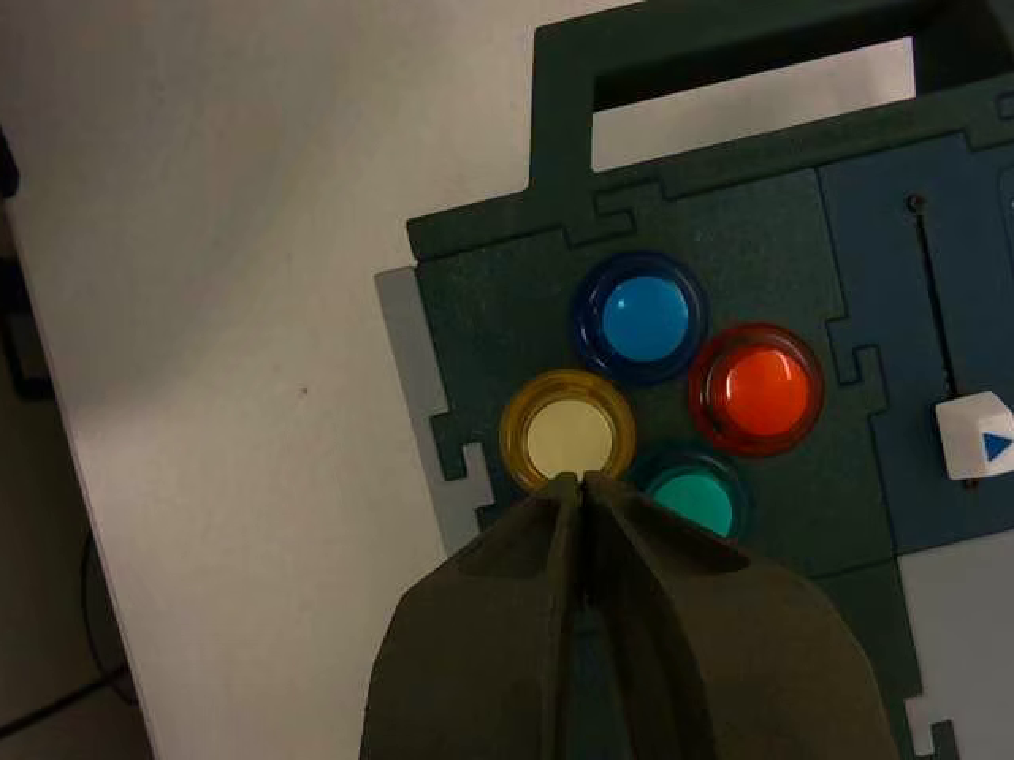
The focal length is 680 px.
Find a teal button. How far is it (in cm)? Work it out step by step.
Location: (689, 494)
Opposite edges: (662, 478), (732, 513)
Apparent size = √((732 − 662)² + (513 − 478)²) = 78 px
Physical size ≈ 1.8 cm
Distance = focal length × physical size ÷ apparent size = 680 × 1.8 ÷ 78 = 15.7 cm
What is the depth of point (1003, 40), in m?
0.16
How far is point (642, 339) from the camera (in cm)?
15.5
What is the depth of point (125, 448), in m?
0.26
